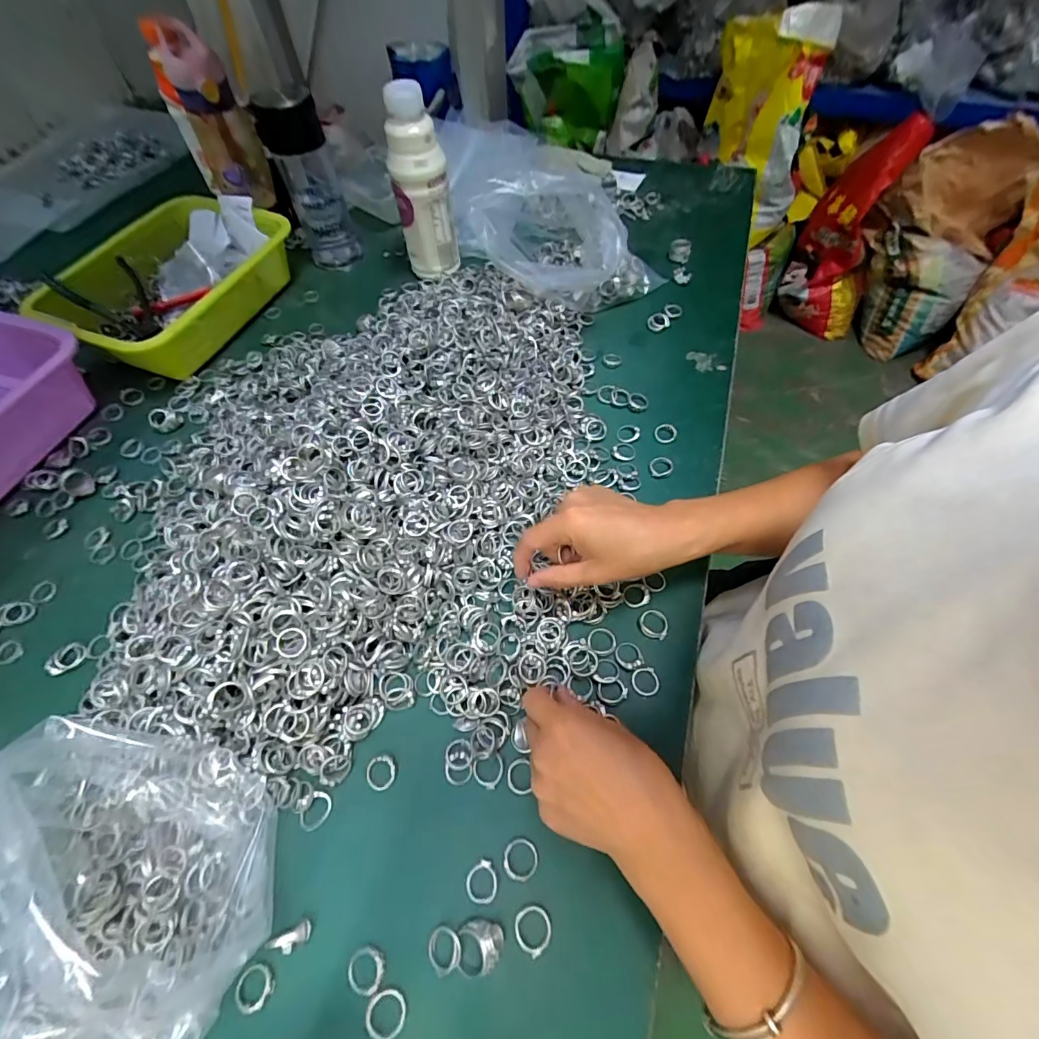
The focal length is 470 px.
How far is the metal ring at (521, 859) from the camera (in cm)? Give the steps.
Edge pixels: (521, 837), (521, 882)
Actual size ≈ 2.9 cm
Apparent size = 882 - 837 = 45 px
Depth = focal length × actual size / apparent size = 470 × 2.9 / 45 = 30.3 cm
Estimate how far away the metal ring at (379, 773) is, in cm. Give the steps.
Edge pixels: (381, 754), (381, 791)
Actual size ≈ 2.7 cm
Apparent size = 791 - 754 = 37 px
Depth = focal length × actual size / apparent size = 470 × 2.7 / 37 = 34.3 cm
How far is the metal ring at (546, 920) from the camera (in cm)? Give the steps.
Edge pixels: (533, 904), (533, 959)
Actual size ≈ 3.4 cm
Apparent size = 959 - 904 = 55 px
Depth = focal length × actual size / apparent size = 470 × 3.4 / 55 = 29.1 cm
